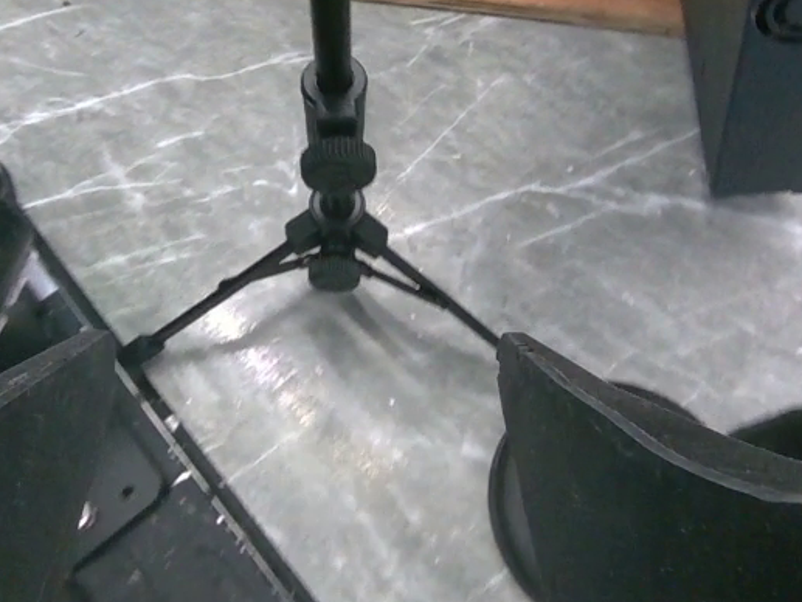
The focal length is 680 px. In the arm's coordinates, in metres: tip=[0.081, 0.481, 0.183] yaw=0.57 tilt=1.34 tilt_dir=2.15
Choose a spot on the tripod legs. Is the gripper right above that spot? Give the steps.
Tripod legs: pixel (329, 258)
Spot straight below the gripper: (332, 478)
Offset right in the image ≈ 0.002 m
Offset up in the image ≈ 0.076 m
Image right, in the arm's axes = (cos(yaw), sin(yaw)) = (cos(0.57), sin(0.57)) = (0.842, 0.540)
Image up, in the arm's axes = (-sin(yaw), cos(yaw)) = (-0.540, 0.842)
Move = offset right × image right + offset up × image up = 0.002 × (0.842, 0.540) + 0.076 × (-0.540, 0.842) = (-0.039, 0.065) m
New position = tip + move = (0.081, 0.481) + (-0.039, 0.065) = (0.042, 0.546) m
Length of the move = √((-0.039)² + 0.065²) = 0.076 m
Lined up (within 0.02 m)? 0.076 ≥ 0.02, so no
